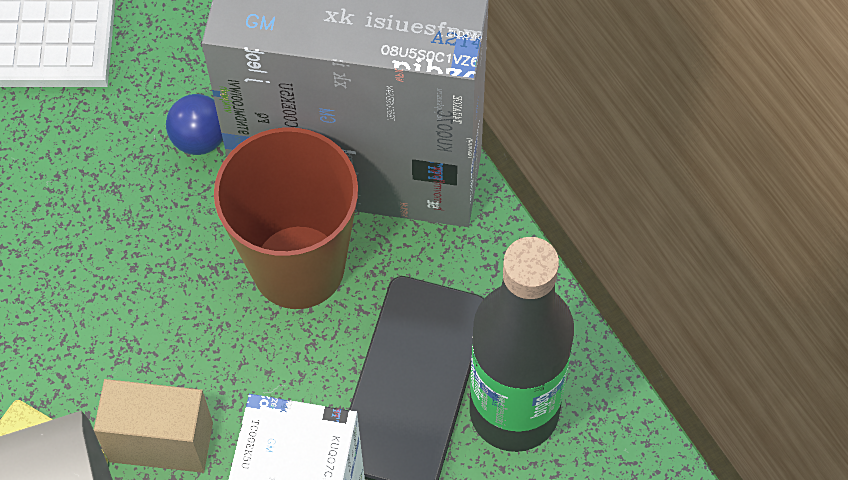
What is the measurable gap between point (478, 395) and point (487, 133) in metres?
1.259

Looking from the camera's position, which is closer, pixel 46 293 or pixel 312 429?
pixel 312 429

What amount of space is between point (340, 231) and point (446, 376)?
13.7cm

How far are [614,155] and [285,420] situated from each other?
1.045m

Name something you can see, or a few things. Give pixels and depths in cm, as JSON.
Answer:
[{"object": "ball", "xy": [194, 124], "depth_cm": 124.0}, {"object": "cup", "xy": [289, 213], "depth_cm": 123.1}]

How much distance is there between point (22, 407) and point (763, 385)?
995mm

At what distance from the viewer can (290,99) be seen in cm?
112.6

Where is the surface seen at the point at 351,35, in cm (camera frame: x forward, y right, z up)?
(108.2, -4.4, 12.3)

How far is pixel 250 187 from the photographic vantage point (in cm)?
118.4

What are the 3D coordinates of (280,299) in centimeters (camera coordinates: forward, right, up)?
(120.7, -9.6, -4.0)

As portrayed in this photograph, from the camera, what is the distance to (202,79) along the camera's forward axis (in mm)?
1302

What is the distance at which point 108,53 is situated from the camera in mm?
1301

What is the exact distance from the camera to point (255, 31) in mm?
1083

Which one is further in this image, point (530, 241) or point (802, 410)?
point (802, 410)

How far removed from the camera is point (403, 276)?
122.6cm

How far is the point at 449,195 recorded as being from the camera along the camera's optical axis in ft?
3.968

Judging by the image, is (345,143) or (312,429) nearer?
(312,429)

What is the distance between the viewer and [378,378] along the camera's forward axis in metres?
1.192
